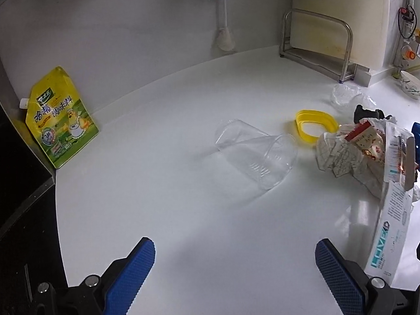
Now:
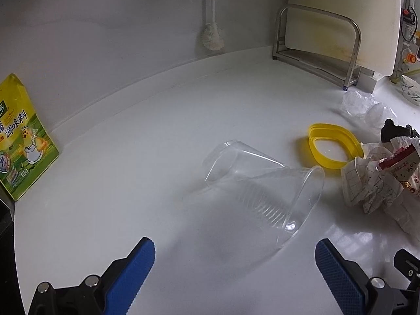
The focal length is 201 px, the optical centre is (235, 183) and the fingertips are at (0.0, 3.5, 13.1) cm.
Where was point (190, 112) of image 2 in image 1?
[205, 100]
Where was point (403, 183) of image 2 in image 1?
[363, 151]
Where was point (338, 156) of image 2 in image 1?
[319, 134]
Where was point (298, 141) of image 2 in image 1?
[288, 123]
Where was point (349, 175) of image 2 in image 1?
[321, 146]
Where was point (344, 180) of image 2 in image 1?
[317, 150]
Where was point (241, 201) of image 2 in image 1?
[239, 161]
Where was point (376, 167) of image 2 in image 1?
[342, 139]
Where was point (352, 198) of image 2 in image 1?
[324, 163]
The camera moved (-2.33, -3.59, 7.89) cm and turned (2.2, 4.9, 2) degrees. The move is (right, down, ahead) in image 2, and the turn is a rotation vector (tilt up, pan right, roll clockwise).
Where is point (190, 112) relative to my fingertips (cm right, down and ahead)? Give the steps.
Same point in image 1: (205, 100)
Lens distortion: small
Without the rotation = (205, 100) rotated by (-2.2, -4.9, -2) degrees = (185, 109)
Parallax in x = 185 - 190 = -5 px, too small to triangulate
Depth by eye: about 28.5 cm
Right of the camera: about -6.8 cm
Down from the camera: about -10.8 cm
Offset = (right, down, depth) - fingertips = (-6.8, -10.8, 28.5) - (0.0, 3.5, 13.1) = (-6.8, -14.3, 15.4) cm
If I closed now, would that point be between the fingertips? no
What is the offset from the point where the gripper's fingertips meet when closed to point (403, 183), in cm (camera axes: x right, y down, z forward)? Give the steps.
Same point in image 1: (363, 151)
Lens distortion: too large to triangulate
Depth by eye: about 14.2 cm
Right of the camera: about 16.1 cm
Down from the camera: about 0.0 cm
Offset = (right, down, depth) - fingertips = (16.1, 0.0, 14.2) - (0.0, 3.5, 13.1) = (16.1, -3.5, 1.1) cm
If I closed now, would that point be between the fingertips? no
